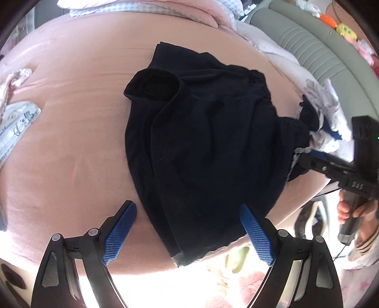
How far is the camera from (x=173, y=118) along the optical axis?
0.512 feet

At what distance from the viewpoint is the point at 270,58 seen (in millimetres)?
476

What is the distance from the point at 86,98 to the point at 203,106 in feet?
0.543

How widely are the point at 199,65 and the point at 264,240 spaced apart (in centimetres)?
26.4

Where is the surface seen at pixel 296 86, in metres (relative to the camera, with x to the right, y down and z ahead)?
(0.443, -0.322, 0.428)

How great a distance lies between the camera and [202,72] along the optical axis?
208 millimetres

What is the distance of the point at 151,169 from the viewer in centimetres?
13.4

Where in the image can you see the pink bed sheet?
[71,142]

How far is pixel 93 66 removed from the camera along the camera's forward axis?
0.192m

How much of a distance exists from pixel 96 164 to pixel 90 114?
0.072 m

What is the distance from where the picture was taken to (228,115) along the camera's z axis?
0.609ft

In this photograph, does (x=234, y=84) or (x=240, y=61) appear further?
(x=240, y=61)

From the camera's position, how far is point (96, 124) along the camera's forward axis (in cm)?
14.5

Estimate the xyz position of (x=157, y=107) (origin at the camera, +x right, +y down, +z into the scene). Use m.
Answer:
(-0.035, -0.062, 0.152)

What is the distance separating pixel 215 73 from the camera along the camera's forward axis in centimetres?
21.1

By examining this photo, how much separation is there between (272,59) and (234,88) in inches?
21.48

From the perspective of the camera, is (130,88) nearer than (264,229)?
No

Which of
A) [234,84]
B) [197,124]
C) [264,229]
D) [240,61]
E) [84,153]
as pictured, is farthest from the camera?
[240,61]
